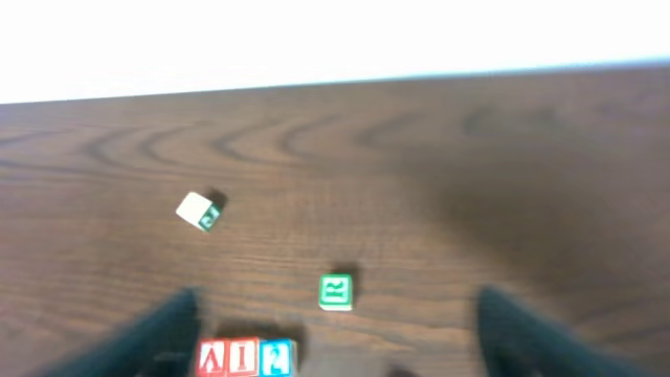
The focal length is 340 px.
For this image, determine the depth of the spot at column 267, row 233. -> The depth is 400 mm.
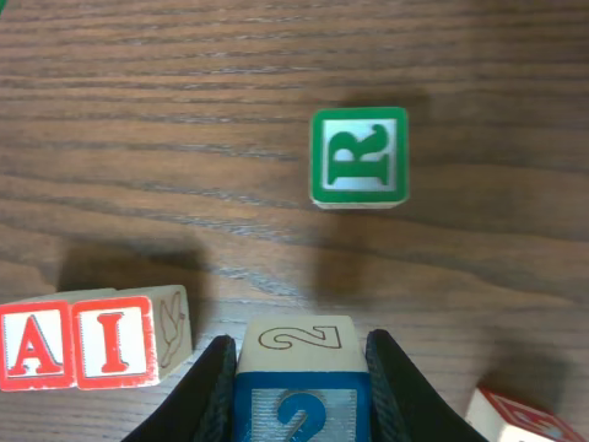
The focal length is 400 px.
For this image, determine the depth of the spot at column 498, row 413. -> The depth is 125 mm.
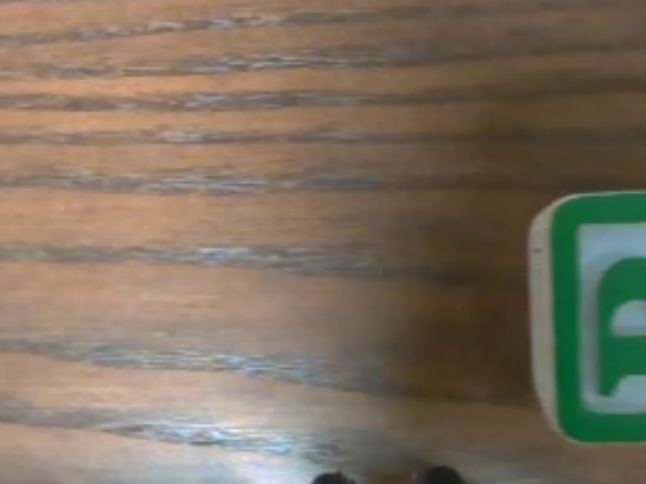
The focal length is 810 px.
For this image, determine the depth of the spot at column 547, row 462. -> The depth is 125 mm.
